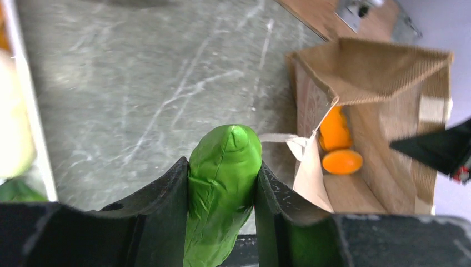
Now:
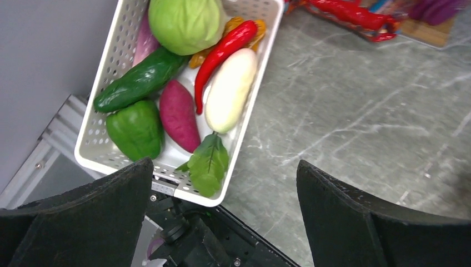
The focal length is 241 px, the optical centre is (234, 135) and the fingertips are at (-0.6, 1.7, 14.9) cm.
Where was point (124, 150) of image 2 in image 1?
out of view
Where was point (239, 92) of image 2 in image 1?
[16, 114]
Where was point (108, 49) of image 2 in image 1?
out of view
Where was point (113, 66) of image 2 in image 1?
out of view
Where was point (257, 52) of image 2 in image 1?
[9, 48]
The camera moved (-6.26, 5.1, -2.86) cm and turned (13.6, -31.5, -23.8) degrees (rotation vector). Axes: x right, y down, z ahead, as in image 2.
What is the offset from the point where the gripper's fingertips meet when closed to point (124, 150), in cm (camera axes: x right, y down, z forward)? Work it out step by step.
Match in image 1: out of view, so can't triangulate
Depth ≈ 34.7 cm
Right of the camera ≈ -16.1 cm
Down from the camera ≈ 2.2 cm
Offset = (right, down, depth) − fingertips = (-16.1, 2.2, 34.7) − (-0.6, 1.7, 14.9) = (-15.5, 0.5, 19.8) cm
Would the fingertips close on that exact spot? no
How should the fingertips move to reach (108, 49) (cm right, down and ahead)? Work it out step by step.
Match in image 1: out of view, so can't triangulate
Depth ≈ 31.3 cm
Right of the camera ≈ -16.6 cm
Down from the camera ≈ -11.3 cm
Offset = (right, down, depth) − fingertips = (-16.6, -11.3, 31.3) − (-0.6, 1.7, 14.9) = (-16.0, -13.0, 16.4) cm
Would the fingertips close on that exact spot? no
